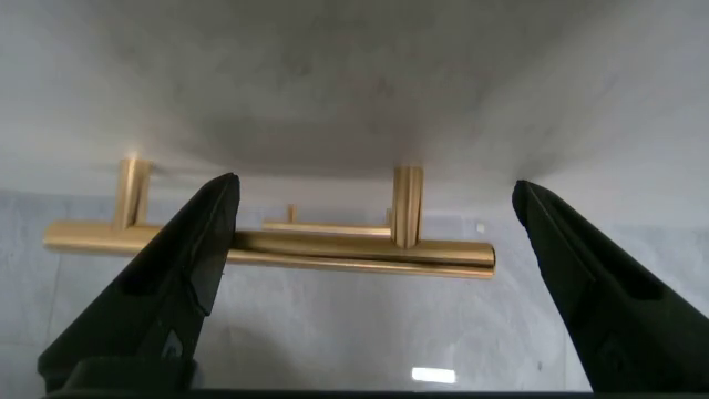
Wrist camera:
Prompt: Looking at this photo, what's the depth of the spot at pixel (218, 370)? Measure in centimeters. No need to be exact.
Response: Roughly 54 centimeters.

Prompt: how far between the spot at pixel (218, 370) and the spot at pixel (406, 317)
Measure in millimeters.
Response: Roughly 291 millimeters.

